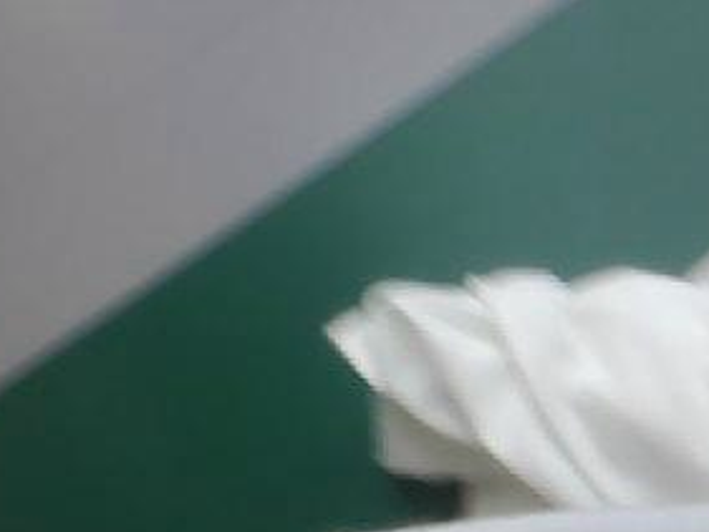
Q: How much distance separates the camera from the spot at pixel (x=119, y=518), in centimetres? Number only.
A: 59.9
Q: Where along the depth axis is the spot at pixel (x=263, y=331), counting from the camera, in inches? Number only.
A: 25.0
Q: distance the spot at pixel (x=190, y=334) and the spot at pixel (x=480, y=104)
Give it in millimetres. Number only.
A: 195
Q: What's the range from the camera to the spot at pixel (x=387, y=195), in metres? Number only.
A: 0.654
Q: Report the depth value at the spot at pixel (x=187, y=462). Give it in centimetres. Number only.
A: 60.3
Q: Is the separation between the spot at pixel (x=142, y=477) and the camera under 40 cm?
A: no
